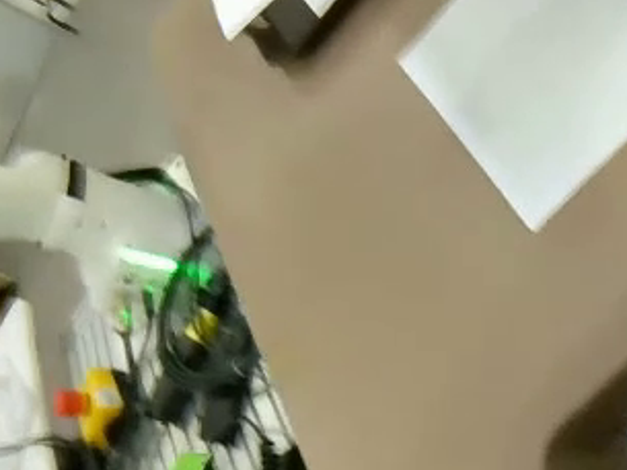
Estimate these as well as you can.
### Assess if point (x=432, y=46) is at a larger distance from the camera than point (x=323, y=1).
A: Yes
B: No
B

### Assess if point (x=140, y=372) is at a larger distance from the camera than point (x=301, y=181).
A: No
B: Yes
B

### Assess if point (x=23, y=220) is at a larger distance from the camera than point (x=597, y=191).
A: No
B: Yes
B

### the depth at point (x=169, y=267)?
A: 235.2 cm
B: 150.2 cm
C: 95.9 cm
C

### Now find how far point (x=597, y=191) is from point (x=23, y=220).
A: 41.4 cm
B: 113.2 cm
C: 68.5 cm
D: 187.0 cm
C

